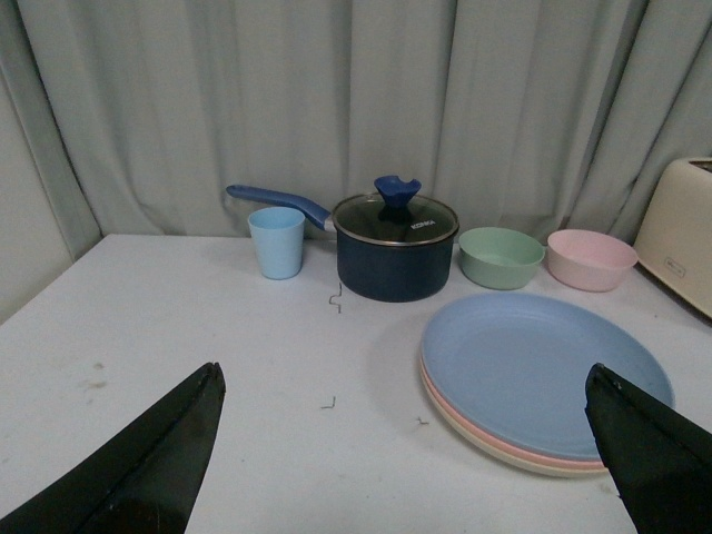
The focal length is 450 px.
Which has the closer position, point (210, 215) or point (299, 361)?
point (299, 361)

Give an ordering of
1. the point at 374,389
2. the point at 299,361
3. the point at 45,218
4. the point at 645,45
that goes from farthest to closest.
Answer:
1. the point at 45,218
2. the point at 645,45
3. the point at 299,361
4. the point at 374,389

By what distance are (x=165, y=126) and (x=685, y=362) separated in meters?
0.706

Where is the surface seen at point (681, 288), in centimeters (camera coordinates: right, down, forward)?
(42.8, 2.0, 57.8)

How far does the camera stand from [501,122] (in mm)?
584

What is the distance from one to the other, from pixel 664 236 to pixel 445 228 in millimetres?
320

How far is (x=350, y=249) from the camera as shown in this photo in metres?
0.561

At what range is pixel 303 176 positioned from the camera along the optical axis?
0.655 meters

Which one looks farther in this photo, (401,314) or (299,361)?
(401,314)

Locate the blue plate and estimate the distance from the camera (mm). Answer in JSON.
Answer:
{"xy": [540, 368], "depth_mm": 459}

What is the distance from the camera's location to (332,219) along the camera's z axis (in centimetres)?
59.2

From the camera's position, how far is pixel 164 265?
2.138 ft

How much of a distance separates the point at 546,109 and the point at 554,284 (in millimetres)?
240

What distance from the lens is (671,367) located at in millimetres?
485

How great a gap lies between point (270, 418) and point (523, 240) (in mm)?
448

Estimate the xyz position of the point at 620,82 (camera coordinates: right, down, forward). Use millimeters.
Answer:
(345, -249, 575)

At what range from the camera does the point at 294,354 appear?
1.609 feet

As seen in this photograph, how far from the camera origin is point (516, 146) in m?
0.615
